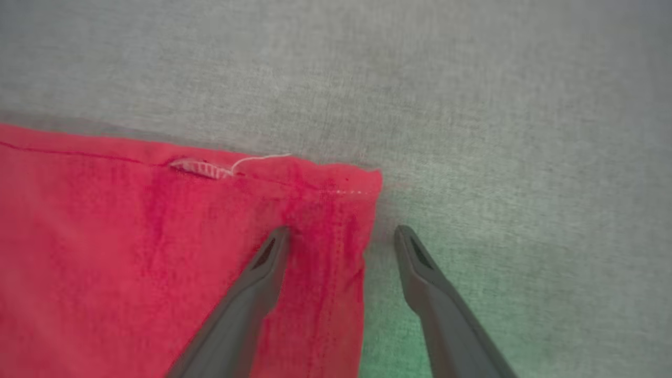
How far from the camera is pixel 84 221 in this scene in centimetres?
10.2

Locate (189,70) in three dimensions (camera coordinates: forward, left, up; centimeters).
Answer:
(12.8, 7.3, 5.9)

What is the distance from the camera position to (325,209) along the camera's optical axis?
10.2 cm

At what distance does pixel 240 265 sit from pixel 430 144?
0.316 ft

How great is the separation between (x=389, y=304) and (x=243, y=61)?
131mm

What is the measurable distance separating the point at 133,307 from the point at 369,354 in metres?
0.09

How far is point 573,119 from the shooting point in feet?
0.39

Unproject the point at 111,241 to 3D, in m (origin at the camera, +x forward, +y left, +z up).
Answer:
(0.101, 0.090, -0.022)

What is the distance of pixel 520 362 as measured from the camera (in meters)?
0.10

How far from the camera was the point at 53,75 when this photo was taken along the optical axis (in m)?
0.13

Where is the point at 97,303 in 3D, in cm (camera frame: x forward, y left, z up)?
(9.7, 9.3, -4.5)

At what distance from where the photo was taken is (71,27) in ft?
0.46

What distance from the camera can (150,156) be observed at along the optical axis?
106 mm

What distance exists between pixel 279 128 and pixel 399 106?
0.06 m

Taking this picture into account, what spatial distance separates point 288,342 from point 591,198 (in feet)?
0.47

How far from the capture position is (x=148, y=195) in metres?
0.10

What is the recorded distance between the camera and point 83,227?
0.10 metres

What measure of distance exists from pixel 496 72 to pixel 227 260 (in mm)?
150
